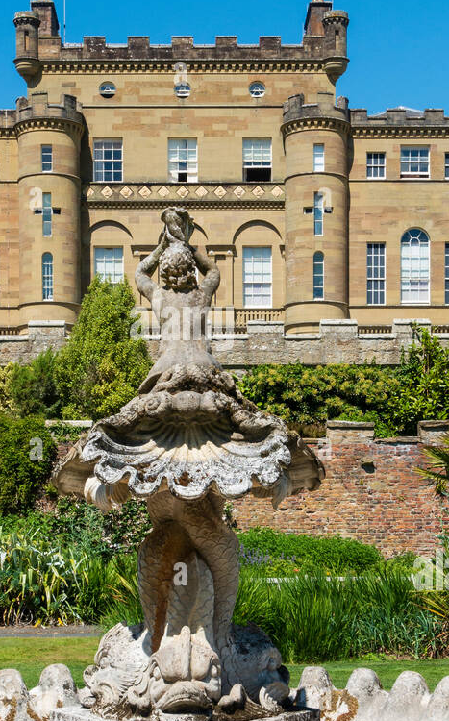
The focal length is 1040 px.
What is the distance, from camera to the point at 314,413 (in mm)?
29194

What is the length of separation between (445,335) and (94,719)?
30904 mm

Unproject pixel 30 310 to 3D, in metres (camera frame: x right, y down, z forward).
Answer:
(-7.33, -1.87, 39.13)

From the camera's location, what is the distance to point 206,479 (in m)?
5.10

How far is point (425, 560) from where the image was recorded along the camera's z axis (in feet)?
51.8

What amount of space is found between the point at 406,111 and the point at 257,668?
128ft

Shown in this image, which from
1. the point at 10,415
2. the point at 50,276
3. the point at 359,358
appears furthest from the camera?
the point at 50,276

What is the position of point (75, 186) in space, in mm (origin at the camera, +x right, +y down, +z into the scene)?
(-5740, -6718, 40049)

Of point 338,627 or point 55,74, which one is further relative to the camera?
point 55,74

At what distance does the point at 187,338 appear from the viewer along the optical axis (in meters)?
5.76

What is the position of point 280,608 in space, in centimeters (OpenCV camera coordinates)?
(70, 312, 1318)

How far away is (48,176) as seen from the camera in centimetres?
3942

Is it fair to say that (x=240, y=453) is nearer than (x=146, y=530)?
Yes

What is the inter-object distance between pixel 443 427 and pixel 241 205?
21.2 metres

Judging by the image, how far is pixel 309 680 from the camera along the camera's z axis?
7.22m

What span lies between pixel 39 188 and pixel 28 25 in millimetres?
7397

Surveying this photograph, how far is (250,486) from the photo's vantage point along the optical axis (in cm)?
515

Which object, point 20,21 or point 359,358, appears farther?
point 20,21

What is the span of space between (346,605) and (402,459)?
8220 millimetres

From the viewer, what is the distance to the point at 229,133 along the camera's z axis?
139 ft

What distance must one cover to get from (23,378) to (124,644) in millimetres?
23976

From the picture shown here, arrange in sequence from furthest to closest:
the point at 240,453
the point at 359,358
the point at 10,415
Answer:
the point at 359,358, the point at 10,415, the point at 240,453

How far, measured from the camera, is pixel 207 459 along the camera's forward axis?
5.29m
